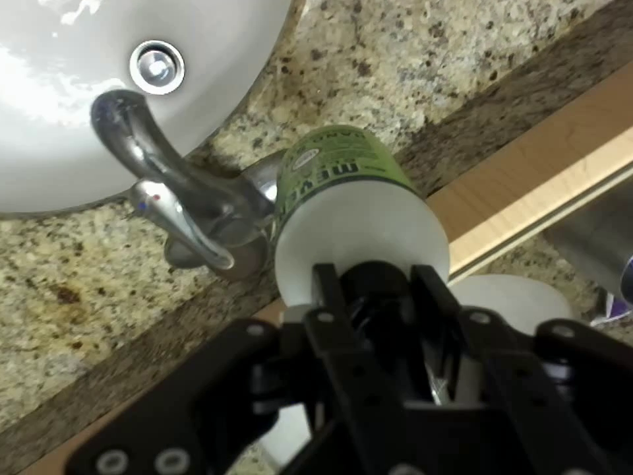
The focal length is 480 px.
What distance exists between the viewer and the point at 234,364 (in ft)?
0.346

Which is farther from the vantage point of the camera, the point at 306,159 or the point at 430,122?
the point at 430,122

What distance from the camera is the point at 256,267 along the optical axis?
0.366 metres

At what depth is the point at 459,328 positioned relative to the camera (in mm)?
128

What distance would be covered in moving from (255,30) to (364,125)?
112 millimetres

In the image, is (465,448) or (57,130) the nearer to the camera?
(465,448)

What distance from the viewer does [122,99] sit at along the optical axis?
296mm

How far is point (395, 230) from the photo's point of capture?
6.51 inches

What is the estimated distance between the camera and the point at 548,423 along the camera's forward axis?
0.083 m

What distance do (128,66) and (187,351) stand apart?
0.224 metres

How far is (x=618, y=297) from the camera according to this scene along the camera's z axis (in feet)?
1.366

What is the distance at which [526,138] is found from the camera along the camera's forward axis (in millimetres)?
331

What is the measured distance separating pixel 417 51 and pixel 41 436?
1.536 ft

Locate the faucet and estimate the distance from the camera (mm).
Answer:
[198, 191], 339 mm

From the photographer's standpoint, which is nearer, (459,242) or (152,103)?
(459,242)

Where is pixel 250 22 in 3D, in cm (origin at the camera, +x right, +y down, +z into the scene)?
(-4.8, -15.5, 34.7)

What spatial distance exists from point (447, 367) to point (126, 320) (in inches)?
15.44

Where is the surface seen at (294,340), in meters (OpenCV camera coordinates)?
(-0.006, 0.027, 0.125)
